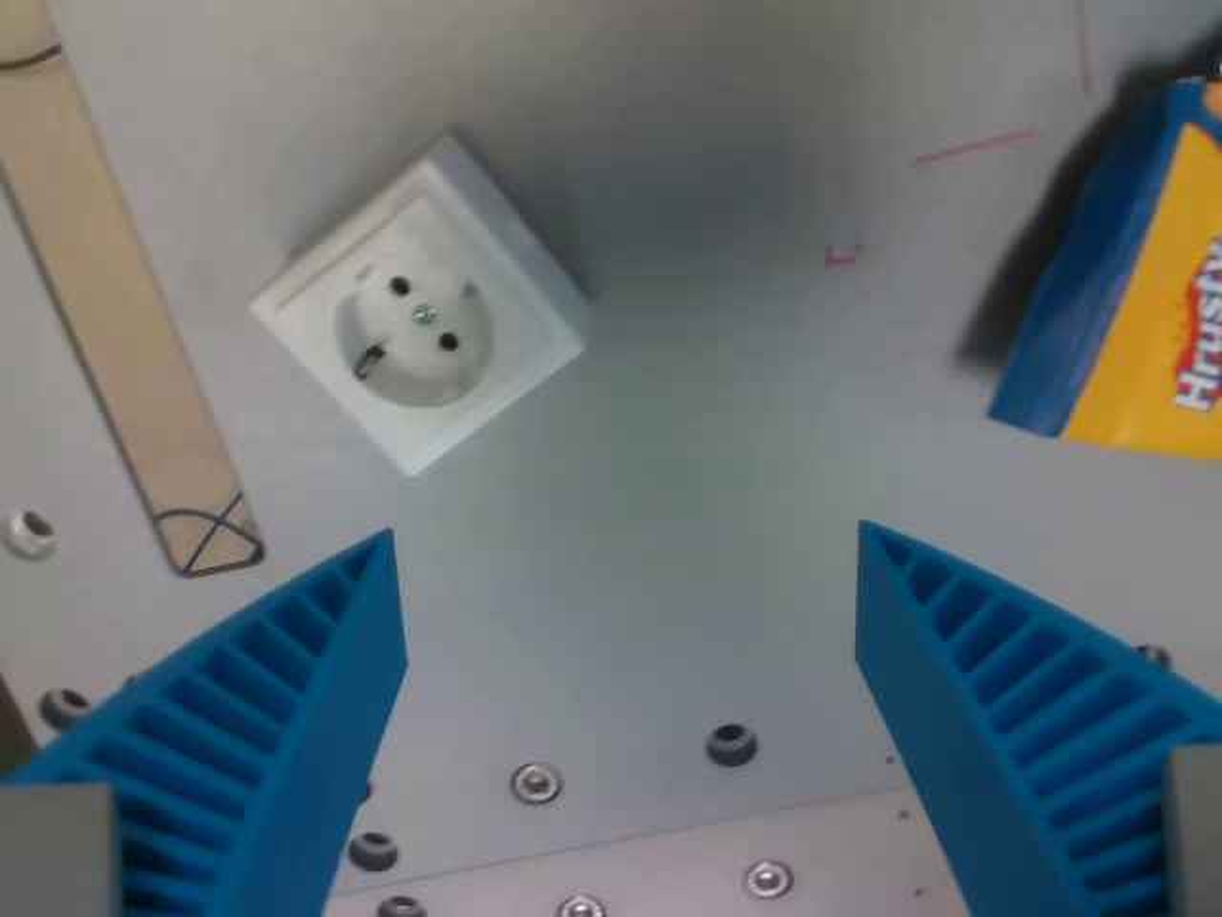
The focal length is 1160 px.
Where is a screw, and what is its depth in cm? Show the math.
Pixel: (770, 877)
Edges: (743, 879), (793, 879)
Apparent size = 793 − 743 = 50 px
Actual size ≈ 1.8 cm
Depth = focal length × actual size / apparent size = 1160 × 1.8 / 50 = 41.8 cm
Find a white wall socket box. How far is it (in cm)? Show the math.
Pixel: (430, 310)
Edges: (349, 218), (509, 406)
Apparent size = √((509 − 349)² + (406 − 218)²) = 247 px
Actual size ≈ 6.1 cm
Depth = focal length × actual size / apparent size = 1160 × 6.1 / 247 = 28.6 cm
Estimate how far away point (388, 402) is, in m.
0.300
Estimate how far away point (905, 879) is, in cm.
42.7
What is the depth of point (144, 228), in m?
0.331
